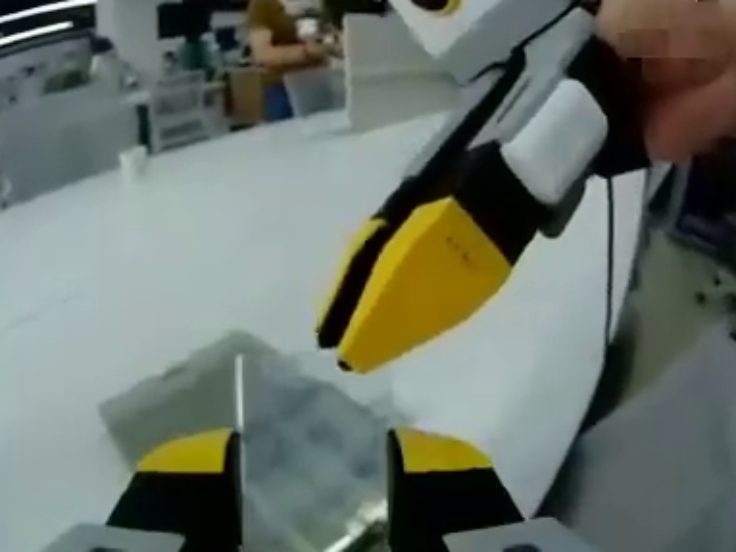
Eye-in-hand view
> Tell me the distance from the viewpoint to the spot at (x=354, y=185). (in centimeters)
Looks like 81.9 centimeters.
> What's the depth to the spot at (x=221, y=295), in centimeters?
It's 48.7 centimeters away.
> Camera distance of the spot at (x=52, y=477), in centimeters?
The depth is 24.2 centimeters.
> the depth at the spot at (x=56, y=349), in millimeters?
About 374 millimeters.
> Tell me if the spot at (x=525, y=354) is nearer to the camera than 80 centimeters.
yes
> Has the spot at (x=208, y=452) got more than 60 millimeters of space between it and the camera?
yes
